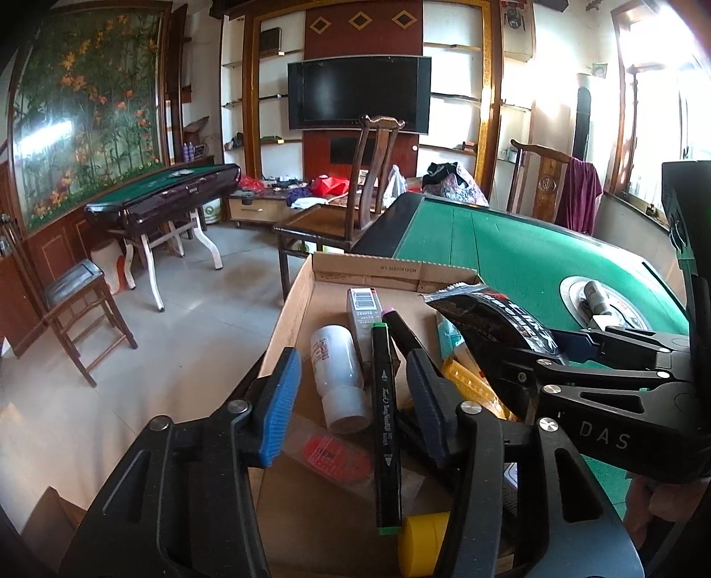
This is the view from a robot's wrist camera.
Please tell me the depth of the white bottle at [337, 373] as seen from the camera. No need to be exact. 17 cm
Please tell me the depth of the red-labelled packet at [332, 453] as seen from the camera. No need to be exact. 15 cm
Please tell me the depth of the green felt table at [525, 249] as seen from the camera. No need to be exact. 48 cm
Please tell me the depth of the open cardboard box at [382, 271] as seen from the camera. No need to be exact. 31 cm
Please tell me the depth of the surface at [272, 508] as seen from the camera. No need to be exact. 12 cm
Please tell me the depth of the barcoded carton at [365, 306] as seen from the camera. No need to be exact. 24 cm
